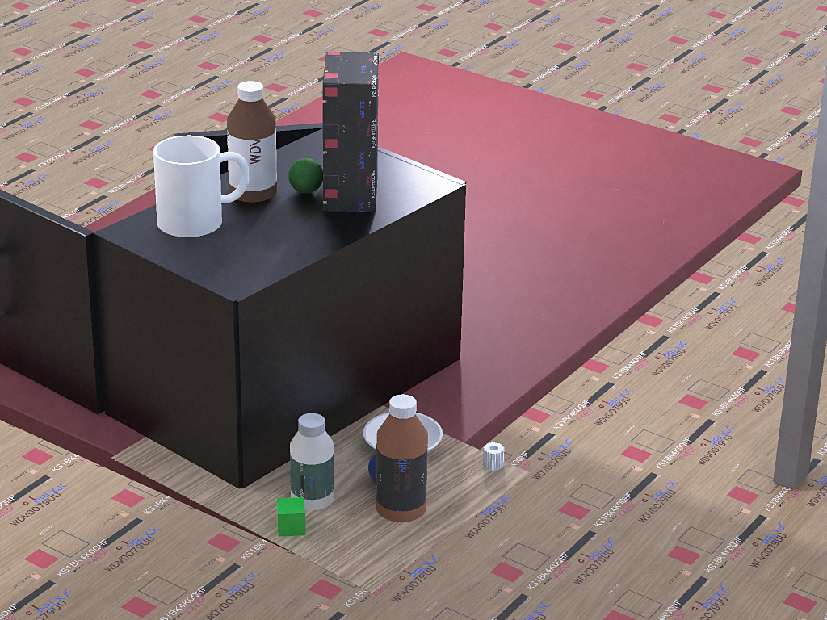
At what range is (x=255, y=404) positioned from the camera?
7.895 ft

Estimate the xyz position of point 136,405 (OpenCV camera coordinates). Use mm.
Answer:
(-334, 115, 2523)

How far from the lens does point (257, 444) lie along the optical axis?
2.44m

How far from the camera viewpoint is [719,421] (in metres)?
4.05

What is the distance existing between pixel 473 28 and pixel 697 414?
6.374 feet

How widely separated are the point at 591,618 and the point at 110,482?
3.066 feet

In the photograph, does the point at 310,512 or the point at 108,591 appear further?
the point at 108,591

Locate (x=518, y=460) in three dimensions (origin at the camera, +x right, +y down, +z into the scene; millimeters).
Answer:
(196, 282, 3920)

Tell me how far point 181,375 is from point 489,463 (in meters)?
0.38

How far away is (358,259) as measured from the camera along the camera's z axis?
2458 millimetres

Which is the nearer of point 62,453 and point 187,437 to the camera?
point 187,437

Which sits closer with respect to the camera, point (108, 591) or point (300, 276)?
point (300, 276)

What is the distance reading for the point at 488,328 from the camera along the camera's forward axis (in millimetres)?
2770

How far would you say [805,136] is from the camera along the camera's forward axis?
16.917 ft

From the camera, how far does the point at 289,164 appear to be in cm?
261.3

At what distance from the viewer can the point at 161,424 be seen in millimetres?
2501

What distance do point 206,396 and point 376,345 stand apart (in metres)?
0.24
